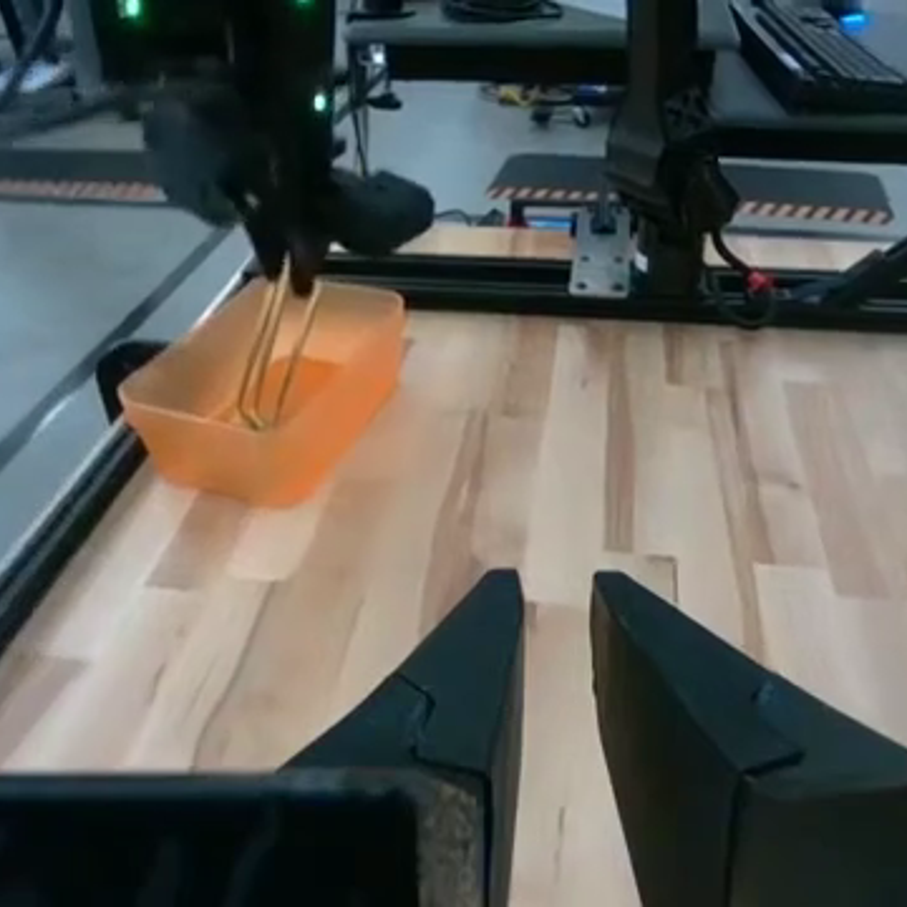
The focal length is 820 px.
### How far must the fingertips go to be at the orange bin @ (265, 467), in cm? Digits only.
41.7

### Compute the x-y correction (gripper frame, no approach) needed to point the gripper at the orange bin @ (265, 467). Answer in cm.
14.5 to the left; 11.9 down

